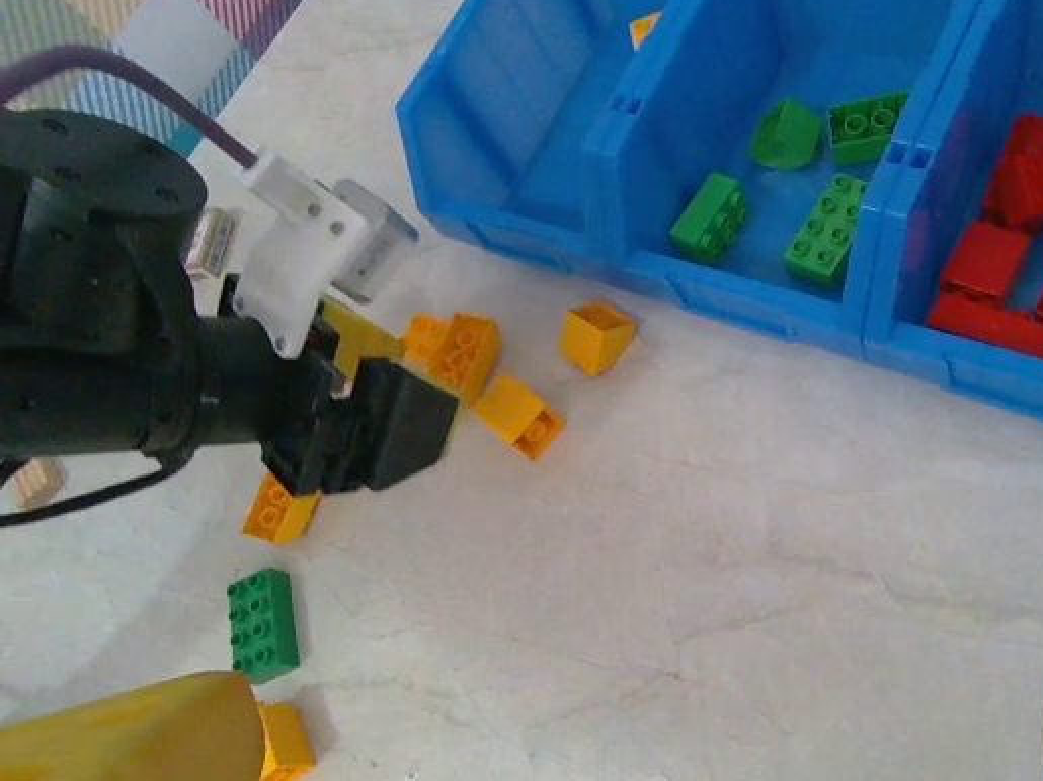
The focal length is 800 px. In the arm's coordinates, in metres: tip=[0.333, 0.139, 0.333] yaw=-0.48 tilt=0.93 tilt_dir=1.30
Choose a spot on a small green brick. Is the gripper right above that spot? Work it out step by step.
Small green brick: pixel (703, 231)
Going straight down, the gripper lands at: (833, 767)
Offset right in the image: about -0.042 m
Offset up in the image: about 0.291 m
Image right, in the arm's axes = (cos(yaw), sin(yaw)) = (cos(-0.48), sin(-0.48)) = (0.887, -0.462)
Image up, in the arm's axes = (-sin(yaw), cos(yaw)) = (0.462, 0.887)
Move = offset right * image right + offset up * image up = -0.042 * (0.887, -0.462) + 0.291 * (0.462, 0.887) = (0.097, 0.278) m
Target = tip + move = (0.333, 0.139) + (0.097, 0.278) = (0.430, 0.417) m
Distance to move = sqrt(0.097^2 + 0.278^2) = 0.294 m
Lined up (within 0.02 m)? 0.294 >= 0.02, so no
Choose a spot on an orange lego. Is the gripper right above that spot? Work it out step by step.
Orange lego: pixel (515, 413)
Going straight down, the gripper lands at: (833, 767)
Offset right in the image: about -0.161 m
Offset up in the image: about 0.192 m
Image right, in the arm's axes = (cos(yaw), sin(yaw)) = (cos(-0.48), sin(-0.48)) = (0.887, -0.462)
Image up, in the arm's axes = (-sin(yaw), cos(yaw)) = (0.462, 0.887)
Move = offset right * image right + offset up * image up = -0.161 * (0.887, -0.462) + 0.192 * (0.462, 0.887) = (-0.054, 0.245) m
Target = tip + move = (0.333, 0.139) + (-0.054, 0.245) = (0.279, 0.384) m
Distance to move = sqrt((-0.054)^2 + 0.245^2) = 0.251 m
Lined up (within 0.02 m)? 0.251 >= 0.02, so no
